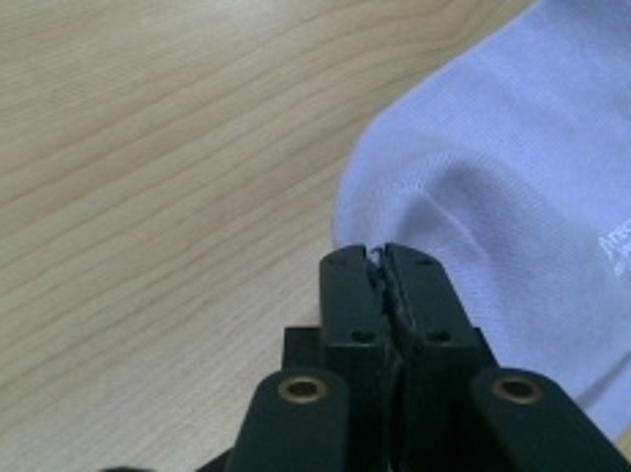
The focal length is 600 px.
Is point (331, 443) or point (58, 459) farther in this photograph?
point (58, 459)

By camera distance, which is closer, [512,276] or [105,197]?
[512,276]

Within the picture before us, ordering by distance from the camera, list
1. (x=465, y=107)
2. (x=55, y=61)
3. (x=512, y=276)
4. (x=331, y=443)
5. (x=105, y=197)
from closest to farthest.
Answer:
(x=331, y=443) < (x=512, y=276) < (x=465, y=107) < (x=105, y=197) < (x=55, y=61)

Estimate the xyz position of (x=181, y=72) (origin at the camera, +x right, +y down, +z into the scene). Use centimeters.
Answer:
(-4.9, -5.9, 21.8)

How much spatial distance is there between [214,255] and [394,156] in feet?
0.291

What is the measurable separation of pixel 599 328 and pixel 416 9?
0.167 metres

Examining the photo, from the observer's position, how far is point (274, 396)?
2.73 inches

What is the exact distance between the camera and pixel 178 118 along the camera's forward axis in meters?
0.207

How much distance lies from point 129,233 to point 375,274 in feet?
0.363

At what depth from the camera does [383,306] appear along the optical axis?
0.089 metres

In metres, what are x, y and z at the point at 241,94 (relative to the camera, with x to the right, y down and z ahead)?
(-0.026, -0.051, 0.215)

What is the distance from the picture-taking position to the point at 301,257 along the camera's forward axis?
18.4 cm

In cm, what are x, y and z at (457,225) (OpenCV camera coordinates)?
(2.5, -0.2, 10.6)

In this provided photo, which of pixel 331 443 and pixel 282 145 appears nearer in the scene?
pixel 331 443

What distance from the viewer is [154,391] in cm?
16.0

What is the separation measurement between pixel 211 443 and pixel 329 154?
0.102 meters

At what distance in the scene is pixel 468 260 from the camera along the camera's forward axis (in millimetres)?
109

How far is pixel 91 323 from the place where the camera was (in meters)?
0.168

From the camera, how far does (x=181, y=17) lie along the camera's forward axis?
0.761ft

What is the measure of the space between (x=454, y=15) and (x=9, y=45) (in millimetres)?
172

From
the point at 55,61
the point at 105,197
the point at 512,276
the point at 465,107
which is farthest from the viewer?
the point at 55,61

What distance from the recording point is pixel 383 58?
230mm

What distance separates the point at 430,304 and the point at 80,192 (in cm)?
14.2
